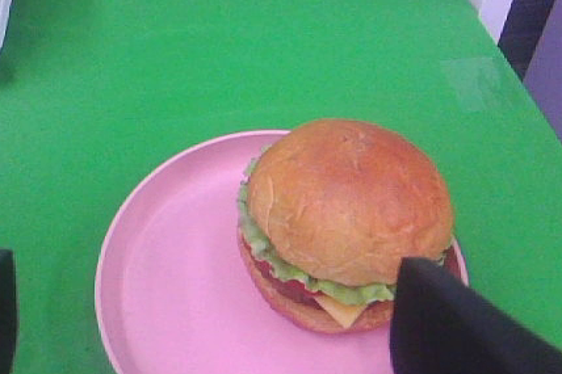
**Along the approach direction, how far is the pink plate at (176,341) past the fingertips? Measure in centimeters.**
Looks like 20.1 centimeters.

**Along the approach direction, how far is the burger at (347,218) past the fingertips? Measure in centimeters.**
Looks like 17.1 centimeters.

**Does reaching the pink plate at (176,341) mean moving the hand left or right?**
Left!

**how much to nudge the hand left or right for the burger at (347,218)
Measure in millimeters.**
69 millimeters to the right or so.

